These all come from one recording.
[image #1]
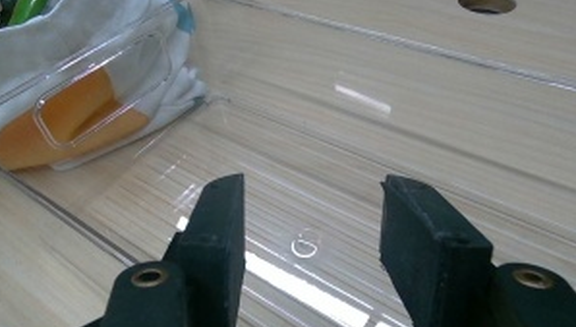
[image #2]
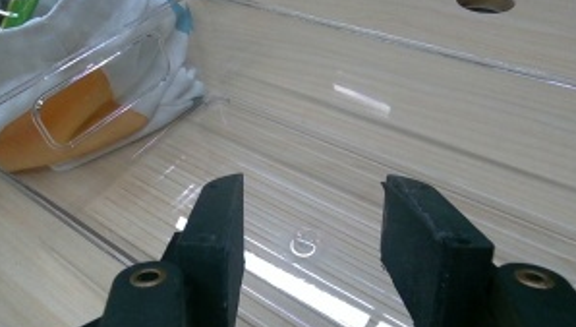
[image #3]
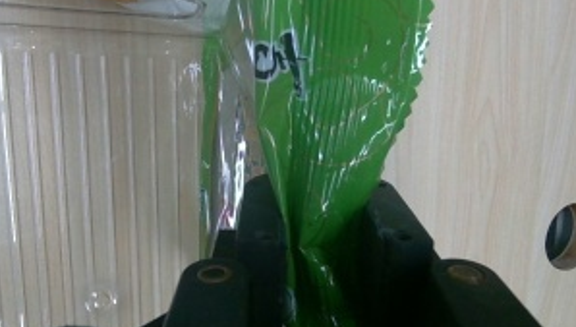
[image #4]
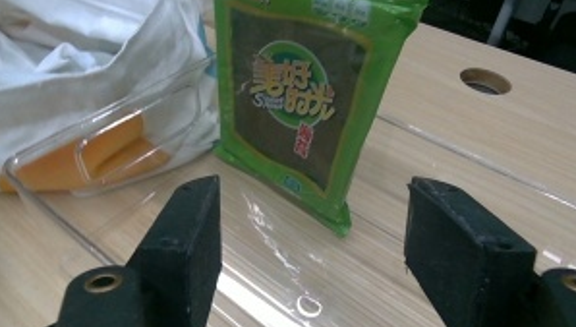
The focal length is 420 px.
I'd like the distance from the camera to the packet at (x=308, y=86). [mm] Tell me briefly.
Close to 223 millimetres.
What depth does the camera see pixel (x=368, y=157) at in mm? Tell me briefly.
Maybe 324 millimetres.
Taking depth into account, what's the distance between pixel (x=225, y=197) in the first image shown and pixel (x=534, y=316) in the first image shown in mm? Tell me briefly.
approx 61 millimetres
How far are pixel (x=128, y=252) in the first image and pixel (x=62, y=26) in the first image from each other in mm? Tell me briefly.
Around 115 millimetres, point to point.
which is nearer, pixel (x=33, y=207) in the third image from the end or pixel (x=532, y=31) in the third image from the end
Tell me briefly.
pixel (x=33, y=207) in the third image from the end
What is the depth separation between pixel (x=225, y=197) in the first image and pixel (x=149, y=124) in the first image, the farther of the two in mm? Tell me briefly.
Close to 185 millimetres.
